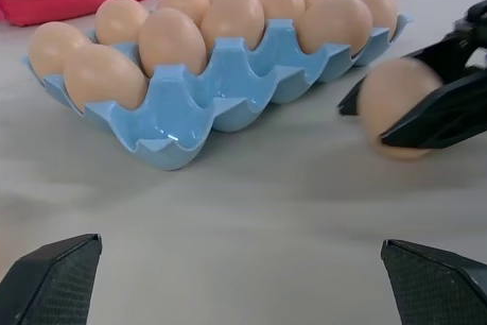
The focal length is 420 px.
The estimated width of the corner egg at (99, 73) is four centimetres.
